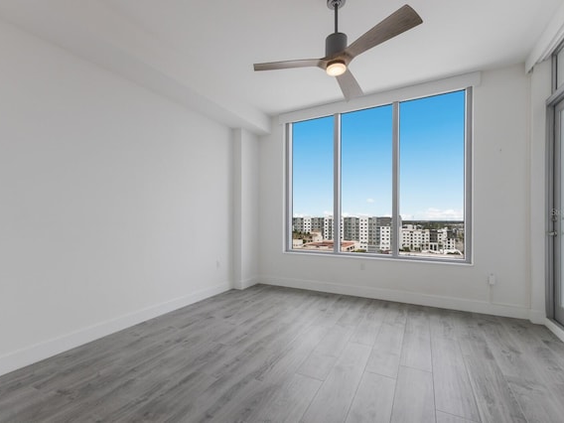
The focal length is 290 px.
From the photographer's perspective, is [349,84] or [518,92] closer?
[349,84]

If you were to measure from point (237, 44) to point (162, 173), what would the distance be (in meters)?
1.68

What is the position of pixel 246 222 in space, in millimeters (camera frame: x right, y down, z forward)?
(-601, 192, 4800)

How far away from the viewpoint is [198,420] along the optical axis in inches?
64.0

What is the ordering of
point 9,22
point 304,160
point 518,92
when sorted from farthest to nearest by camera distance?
1. point 304,160
2. point 518,92
3. point 9,22

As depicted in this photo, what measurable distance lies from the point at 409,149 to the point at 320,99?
149cm

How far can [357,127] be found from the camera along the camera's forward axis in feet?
14.8

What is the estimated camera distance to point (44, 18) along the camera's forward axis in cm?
208

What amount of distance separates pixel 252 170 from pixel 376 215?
2.18 metres

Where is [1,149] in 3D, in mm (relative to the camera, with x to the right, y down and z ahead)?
(-2101, -464, 2059)

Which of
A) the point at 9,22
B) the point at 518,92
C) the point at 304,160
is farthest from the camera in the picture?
the point at 304,160

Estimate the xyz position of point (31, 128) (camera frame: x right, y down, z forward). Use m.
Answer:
(-2.02, -0.67, 2.23)

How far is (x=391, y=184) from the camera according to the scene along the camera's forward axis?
4.21m

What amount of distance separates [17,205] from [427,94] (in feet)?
14.9

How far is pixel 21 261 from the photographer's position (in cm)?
216

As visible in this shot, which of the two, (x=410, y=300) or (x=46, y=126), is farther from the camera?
(x=410, y=300)

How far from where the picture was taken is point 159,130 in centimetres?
338

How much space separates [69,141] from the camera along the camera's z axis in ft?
8.13

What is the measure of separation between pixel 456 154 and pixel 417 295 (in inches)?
75.9

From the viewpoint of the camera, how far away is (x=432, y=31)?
2.74m

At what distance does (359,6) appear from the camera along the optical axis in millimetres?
2377

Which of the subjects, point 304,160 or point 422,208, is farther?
point 304,160

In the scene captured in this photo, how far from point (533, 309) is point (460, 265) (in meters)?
0.78
